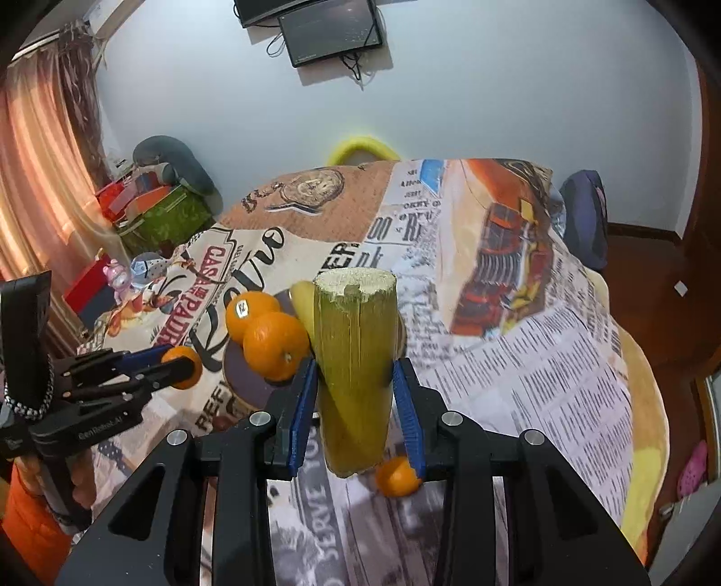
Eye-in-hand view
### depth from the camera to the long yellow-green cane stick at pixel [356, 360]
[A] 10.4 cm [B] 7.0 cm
A

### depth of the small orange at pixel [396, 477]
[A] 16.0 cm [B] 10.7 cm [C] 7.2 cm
A

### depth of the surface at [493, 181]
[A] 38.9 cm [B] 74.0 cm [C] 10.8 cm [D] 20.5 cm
A

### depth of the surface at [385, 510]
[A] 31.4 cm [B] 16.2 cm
B

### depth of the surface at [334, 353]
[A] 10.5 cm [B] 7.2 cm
A

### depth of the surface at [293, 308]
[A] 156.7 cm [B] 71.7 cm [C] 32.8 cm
C

